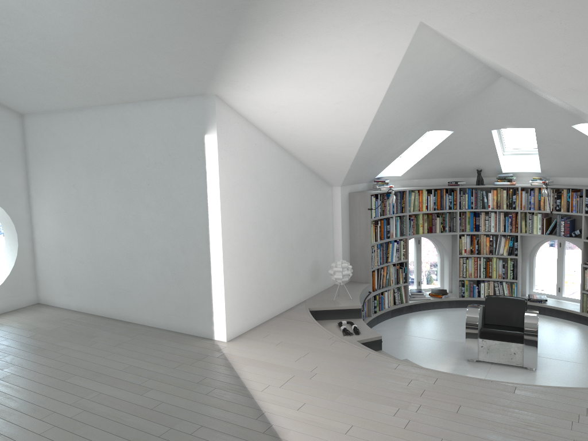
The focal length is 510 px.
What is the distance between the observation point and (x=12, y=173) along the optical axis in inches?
267

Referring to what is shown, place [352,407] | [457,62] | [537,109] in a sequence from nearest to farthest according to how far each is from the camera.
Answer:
[352,407] < [457,62] < [537,109]

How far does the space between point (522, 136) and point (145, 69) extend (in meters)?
18.4

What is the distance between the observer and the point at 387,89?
14.7 feet

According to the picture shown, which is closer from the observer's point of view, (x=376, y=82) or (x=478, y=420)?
(x=478, y=420)

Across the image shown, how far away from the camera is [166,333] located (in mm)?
5760

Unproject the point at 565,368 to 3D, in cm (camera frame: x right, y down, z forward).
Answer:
(326, 197, 612)

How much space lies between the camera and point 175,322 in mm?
5807

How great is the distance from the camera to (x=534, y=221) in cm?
807

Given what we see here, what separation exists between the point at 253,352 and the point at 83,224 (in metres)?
2.91

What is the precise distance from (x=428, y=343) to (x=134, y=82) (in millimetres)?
5059

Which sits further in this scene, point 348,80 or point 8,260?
point 8,260

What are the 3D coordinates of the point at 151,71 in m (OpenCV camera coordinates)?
(-1.38, -1.30, 4.94)

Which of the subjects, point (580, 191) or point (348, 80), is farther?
point (580, 191)

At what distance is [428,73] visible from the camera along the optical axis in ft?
15.3

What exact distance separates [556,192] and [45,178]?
291 inches

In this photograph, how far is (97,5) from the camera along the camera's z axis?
4.00m

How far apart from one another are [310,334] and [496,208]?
4.37 metres

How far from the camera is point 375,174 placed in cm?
789

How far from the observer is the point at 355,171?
22.9ft

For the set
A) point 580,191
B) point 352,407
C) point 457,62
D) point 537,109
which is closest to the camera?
point 352,407

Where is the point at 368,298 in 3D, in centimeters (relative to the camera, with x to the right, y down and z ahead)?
(111, 139, 758)

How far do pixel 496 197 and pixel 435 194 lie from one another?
1007mm
